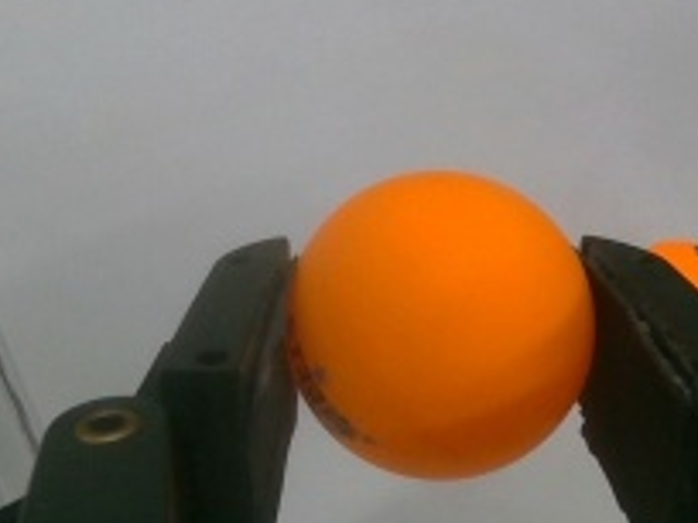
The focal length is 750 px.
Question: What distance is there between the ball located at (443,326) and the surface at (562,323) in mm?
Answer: 14

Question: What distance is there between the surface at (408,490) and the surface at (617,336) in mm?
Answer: 146

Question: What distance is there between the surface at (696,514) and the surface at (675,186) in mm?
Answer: 288

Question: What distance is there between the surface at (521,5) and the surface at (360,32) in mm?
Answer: 102

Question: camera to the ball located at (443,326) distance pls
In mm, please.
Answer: 71

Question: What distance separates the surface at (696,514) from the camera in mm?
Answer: 68

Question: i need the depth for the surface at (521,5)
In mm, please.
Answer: 376

